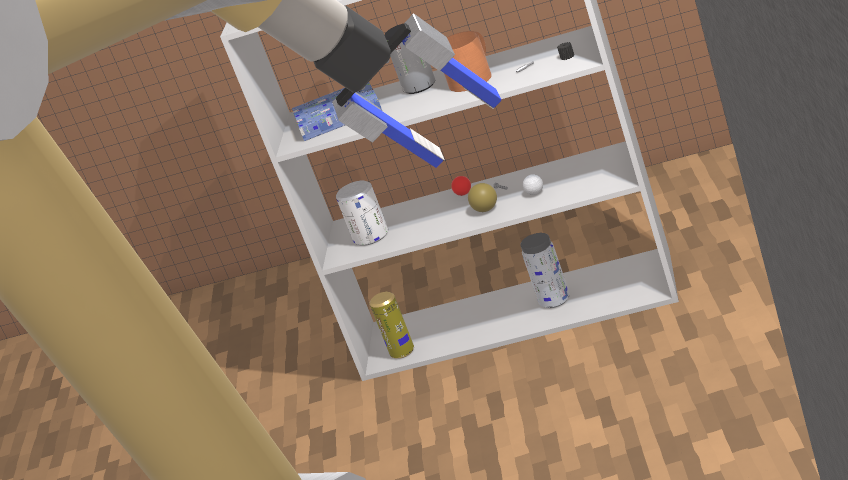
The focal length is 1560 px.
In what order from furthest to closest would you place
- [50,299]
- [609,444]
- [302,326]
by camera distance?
[302,326]
[609,444]
[50,299]

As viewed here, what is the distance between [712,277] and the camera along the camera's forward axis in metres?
3.063

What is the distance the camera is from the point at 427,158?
1.504 metres

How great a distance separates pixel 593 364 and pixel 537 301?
284 mm

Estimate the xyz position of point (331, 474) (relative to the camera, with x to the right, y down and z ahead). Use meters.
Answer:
(-0.067, 0.169, 1.123)

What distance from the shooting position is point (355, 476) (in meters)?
1.132

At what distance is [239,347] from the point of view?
344.4cm

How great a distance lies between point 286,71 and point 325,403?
0.808m

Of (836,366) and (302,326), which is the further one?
(302,326)

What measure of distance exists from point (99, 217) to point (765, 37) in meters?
0.401

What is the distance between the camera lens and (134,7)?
1.078 m

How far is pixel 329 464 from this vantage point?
2927 millimetres

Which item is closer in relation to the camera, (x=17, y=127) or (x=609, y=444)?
(x=17, y=127)

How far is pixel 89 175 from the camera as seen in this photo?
3.648 metres

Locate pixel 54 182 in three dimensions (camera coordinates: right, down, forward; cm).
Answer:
(-21.2, -3.3, 89.2)

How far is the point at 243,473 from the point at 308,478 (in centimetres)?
8.9

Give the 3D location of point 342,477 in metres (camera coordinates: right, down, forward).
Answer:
(-0.058, 0.170, 1.115)

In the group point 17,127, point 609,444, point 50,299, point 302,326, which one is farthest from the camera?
point 302,326

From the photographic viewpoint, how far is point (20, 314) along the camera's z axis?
0.934 metres

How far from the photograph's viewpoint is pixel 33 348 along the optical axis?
12.402ft

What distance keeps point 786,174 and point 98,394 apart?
0.448m

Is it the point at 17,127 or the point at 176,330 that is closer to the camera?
the point at 17,127

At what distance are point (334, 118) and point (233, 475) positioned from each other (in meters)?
1.939
